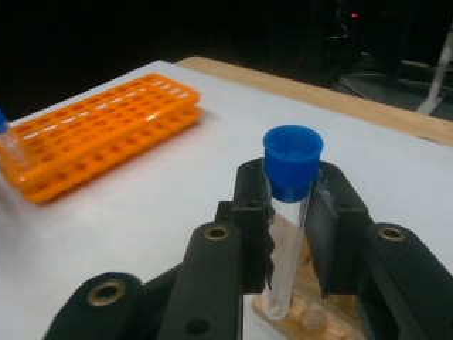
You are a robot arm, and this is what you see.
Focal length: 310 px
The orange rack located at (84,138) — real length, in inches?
About 9.3 in.

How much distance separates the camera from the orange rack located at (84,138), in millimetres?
About 359 mm.

